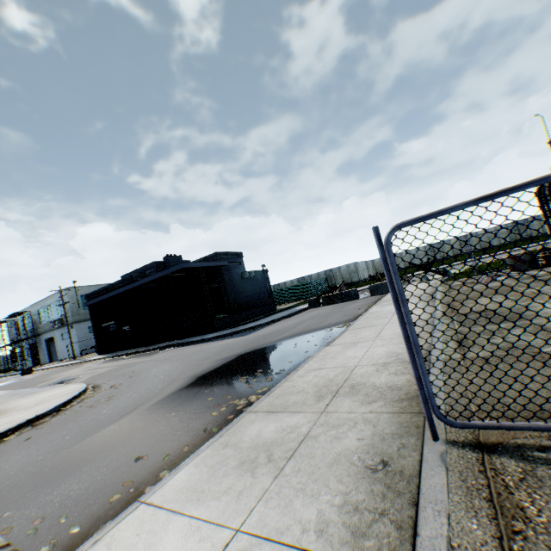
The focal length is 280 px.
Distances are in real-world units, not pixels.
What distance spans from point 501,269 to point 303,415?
663 inches

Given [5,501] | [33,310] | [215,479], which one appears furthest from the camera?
[33,310]

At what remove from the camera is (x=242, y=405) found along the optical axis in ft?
18.0

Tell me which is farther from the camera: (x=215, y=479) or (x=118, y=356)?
(x=118, y=356)

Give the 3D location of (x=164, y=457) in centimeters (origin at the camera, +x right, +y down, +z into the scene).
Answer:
(-168, 277, 420)

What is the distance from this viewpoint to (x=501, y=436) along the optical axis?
8.41 ft

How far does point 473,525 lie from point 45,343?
58210mm

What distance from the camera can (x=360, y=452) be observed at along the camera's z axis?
2.84 meters

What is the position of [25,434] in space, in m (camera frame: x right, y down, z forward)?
(-6.79, 4.31, 7.48)

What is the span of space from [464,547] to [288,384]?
3.89 m

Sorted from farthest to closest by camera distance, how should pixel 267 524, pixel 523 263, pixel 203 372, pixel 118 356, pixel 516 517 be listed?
pixel 118 356
pixel 523 263
pixel 203 372
pixel 267 524
pixel 516 517

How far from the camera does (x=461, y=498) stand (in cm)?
203

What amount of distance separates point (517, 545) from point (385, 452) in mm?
1171

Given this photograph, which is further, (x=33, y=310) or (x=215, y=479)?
(x=33, y=310)

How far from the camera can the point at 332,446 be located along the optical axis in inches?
121

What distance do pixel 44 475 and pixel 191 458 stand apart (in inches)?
125

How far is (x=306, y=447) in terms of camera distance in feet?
10.4

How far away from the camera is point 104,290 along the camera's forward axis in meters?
29.8

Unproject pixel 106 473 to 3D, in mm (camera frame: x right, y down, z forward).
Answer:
(-2579, 3012, 4199)

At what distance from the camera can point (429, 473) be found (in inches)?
91.9

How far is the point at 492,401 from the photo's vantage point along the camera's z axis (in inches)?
124

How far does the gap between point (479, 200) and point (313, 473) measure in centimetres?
297

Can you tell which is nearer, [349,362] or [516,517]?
[516,517]
